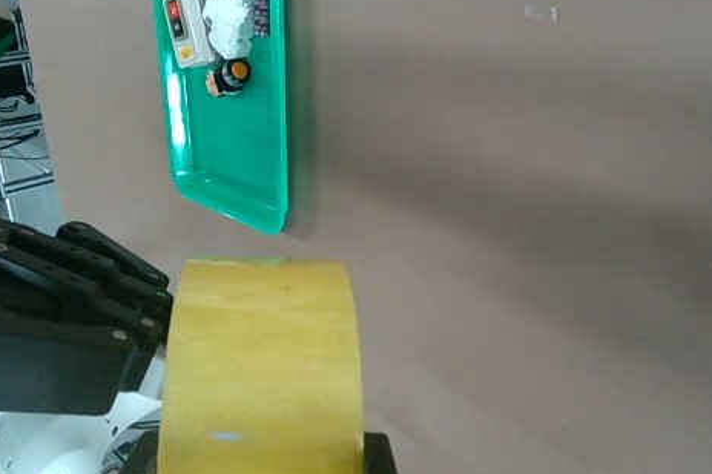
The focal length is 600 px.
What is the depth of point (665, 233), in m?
0.472
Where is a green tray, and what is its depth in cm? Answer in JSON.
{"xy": [227, 143], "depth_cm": 86.3}
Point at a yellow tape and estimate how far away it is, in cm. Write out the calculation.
Position in the image: (261, 422)
Edges: (160, 437), (361, 437)
Apparent size = 361 - 160 = 201 px
Actual size ≈ 4.7 cm
Distance = focal length × actual size / apparent size = 600 × 4.7 / 201 = 14.0 cm
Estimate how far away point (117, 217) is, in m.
1.235
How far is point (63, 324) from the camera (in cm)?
20.8
